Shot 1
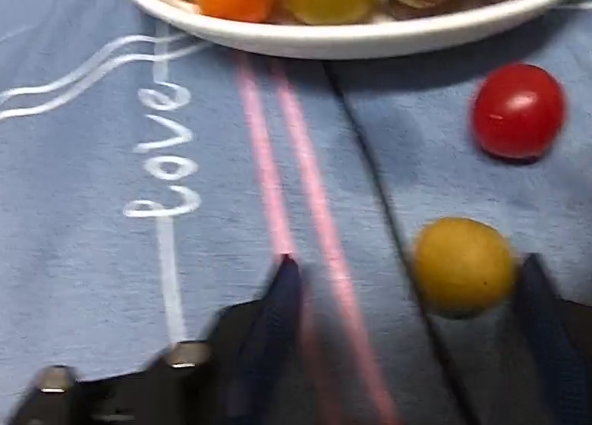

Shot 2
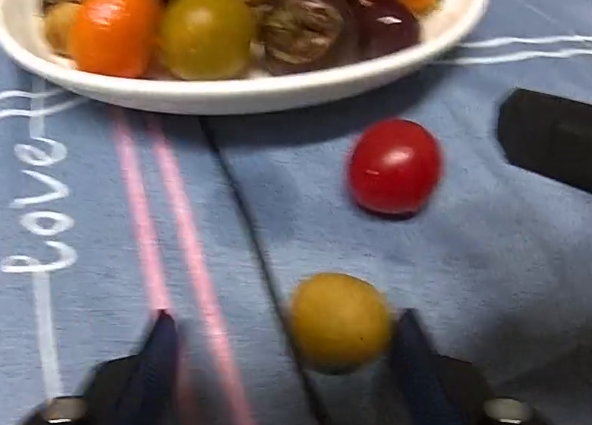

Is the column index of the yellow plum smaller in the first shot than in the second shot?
no

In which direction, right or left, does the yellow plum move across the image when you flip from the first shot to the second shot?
left

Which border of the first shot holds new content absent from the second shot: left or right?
left

